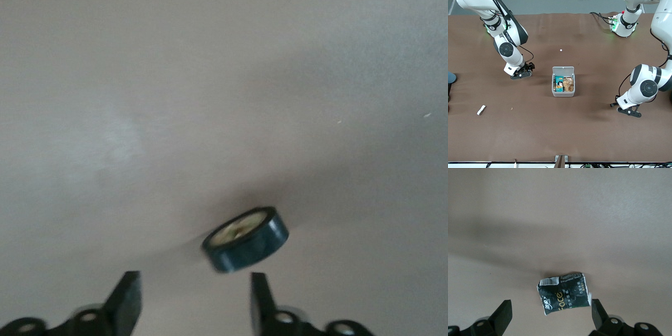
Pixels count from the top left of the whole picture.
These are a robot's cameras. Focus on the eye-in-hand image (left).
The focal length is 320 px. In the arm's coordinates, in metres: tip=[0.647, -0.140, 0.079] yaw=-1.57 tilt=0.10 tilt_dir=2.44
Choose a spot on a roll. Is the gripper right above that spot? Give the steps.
Roll: at (245, 239)
Going straight down, the gripper lands at: (205, 253)
Offset right in the picture ≈ 0.027 m
Offset up in the picture ≈ 0.022 m
Picture right, in the arm's axes = (cos(yaw), sin(yaw)) = (cos(-1.57), sin(-1.57)) = (0.001, -1.000)
Picture up, in the arm's axes = (-sin(yaw), cos(yaw)) = (1.000, 0.001)
Move = offset right × picture right + offset up × picture up = 0.027 × (0.001, -1.000) + 0.022 × (1.000, 0.001) = (0.022, -0.027) m
Goal = tip + move = (0.647, -0.140) + (0.022, -0.027) = (0.669, -0.167) m
Length of the move = √(0.022² + (-0.027)²) = 0.035 m
Lined up (within 0.02 m)? 0.035 ≥ 0.02, so no
